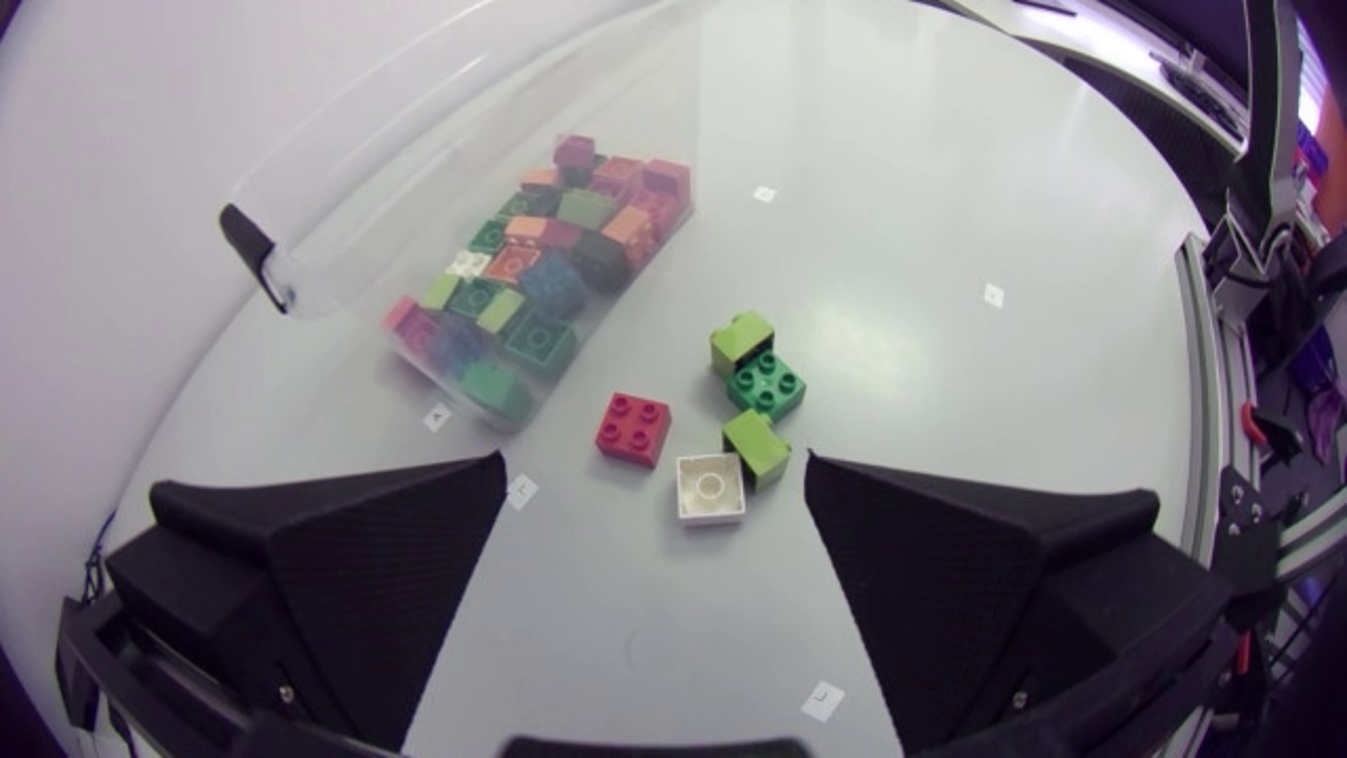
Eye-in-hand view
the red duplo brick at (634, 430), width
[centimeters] I'd say 3.3 centimeters.
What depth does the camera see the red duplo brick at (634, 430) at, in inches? 9.6 inches from the camera.
